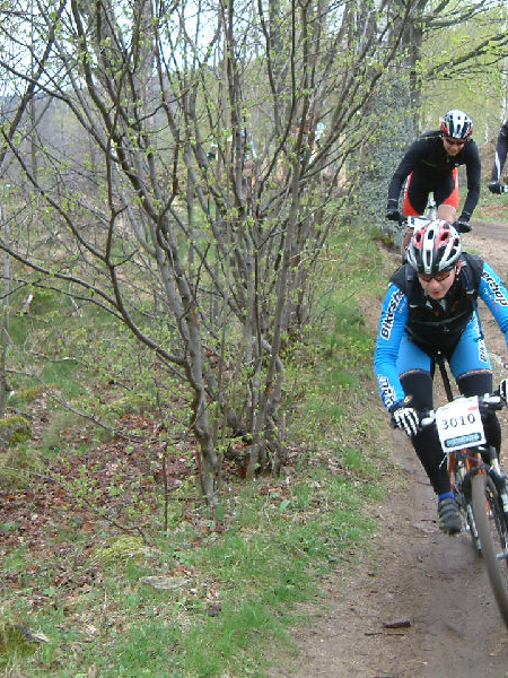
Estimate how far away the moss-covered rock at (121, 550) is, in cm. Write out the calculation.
Endpoints: (94, 557), (147, 546)
Physical span ≈ 34.8 cm
Apparent span = √((147 - 94)² + (557 - 546)²) = 54 px
Focal length ≈ 840 px
Distance = focal length × physical span / apparent span = 840 × 34.8 / 54 = 541.3 cm
